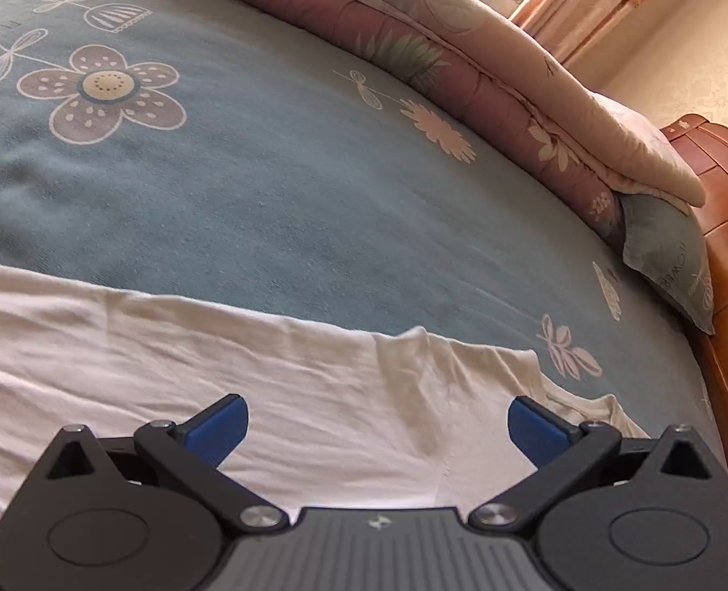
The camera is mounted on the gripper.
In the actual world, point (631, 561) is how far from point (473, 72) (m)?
About 0.790 meters
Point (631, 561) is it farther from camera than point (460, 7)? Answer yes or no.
No
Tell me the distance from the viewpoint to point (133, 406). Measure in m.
About 0.157 meters
